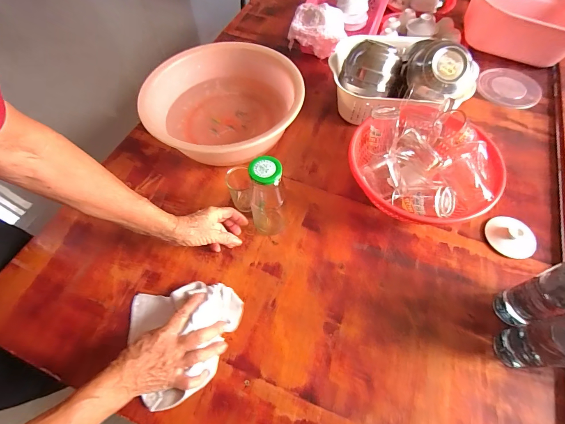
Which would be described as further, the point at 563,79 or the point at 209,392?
the point at 563,79

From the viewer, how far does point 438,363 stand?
1.485ft

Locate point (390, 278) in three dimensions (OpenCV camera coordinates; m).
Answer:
(0.187, 0.115, 0.525)

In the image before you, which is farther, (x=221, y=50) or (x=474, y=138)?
(x=221, y=50)

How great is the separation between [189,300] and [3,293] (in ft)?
1.125

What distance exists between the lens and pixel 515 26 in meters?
0.717

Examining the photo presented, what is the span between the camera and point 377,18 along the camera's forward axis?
3.039ft

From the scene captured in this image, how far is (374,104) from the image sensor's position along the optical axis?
62.4 centimetres

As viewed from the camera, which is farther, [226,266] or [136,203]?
[226,266]

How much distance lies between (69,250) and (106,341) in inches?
7.86

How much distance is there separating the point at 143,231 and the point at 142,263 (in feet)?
0.441

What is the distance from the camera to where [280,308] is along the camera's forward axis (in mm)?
499

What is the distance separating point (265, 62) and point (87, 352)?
0.667 meters

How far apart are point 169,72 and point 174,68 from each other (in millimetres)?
20

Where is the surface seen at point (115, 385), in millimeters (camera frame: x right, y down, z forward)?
(-209, 218, 381)

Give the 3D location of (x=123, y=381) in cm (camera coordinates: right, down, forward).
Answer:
(-20.4, 21.8, 38.9)

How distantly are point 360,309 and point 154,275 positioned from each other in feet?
1.182

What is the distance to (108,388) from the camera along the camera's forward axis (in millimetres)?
374

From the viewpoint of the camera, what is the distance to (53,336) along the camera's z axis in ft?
1.598

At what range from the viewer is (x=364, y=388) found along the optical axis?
0.438 meters

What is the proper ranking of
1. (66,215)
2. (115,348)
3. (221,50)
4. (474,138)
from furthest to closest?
(221,50)
(66,215)
(474,138)
(115,348)

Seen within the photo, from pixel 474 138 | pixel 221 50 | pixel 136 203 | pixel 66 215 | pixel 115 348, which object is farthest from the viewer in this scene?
pixel 221 50

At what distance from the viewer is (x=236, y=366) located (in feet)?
1.497
